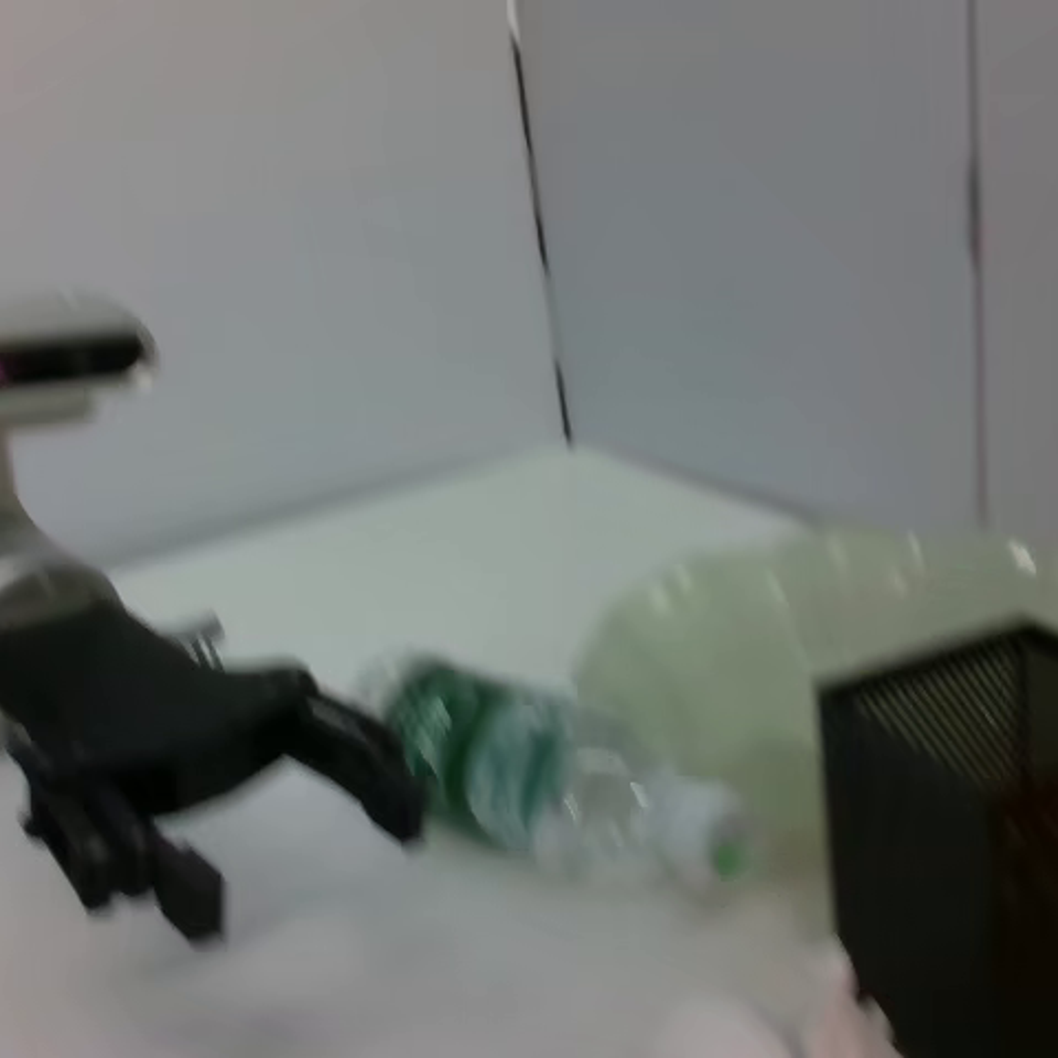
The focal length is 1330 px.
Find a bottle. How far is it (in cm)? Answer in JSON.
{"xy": [536, 772], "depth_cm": 47.7}
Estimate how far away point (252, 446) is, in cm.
93.8
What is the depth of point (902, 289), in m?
0.669
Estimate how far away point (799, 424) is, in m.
0.773
